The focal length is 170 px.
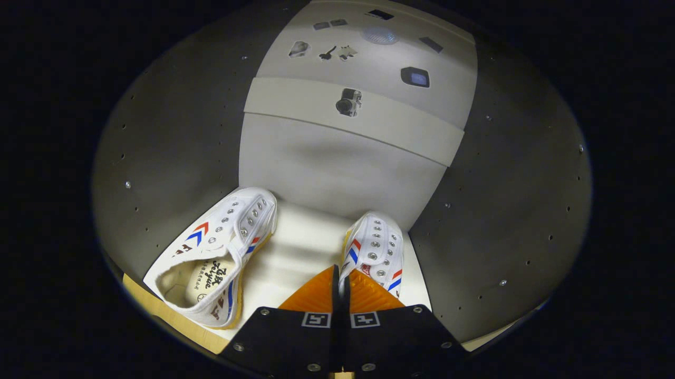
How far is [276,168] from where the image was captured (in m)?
0.28

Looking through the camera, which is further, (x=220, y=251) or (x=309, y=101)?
(x=309, y=101)

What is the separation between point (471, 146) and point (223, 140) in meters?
0.37

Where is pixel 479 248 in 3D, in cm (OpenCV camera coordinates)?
(14.9, 6.5, 13.6)

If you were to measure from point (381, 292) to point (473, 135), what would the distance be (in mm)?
251

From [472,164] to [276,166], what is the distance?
305 millimetres

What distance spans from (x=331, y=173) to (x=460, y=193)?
201mm

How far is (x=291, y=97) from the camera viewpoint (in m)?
0.22

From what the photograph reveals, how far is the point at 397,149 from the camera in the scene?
0.25m

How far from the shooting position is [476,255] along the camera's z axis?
0.14 metres

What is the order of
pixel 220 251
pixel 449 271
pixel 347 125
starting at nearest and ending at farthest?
pixel 220 251
pixel 449 271
pixel 347 125

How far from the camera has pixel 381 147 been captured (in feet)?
0.82

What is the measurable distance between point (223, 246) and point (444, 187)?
30.4 centimetres

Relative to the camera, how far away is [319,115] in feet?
0.76

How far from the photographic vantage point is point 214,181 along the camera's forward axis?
0.720 feet

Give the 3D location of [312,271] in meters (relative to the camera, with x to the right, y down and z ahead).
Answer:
(-0.037, 0.110, 0.198)

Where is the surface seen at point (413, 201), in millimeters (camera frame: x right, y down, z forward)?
(127, 10, 290)

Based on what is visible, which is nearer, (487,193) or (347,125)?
(487,193)

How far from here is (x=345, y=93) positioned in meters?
0.21

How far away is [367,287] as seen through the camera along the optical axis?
10.6cm

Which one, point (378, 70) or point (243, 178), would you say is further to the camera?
point (243, 178)

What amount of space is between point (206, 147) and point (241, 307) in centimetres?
23.3

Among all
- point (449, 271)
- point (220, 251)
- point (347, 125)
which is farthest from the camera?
point (347, 125)
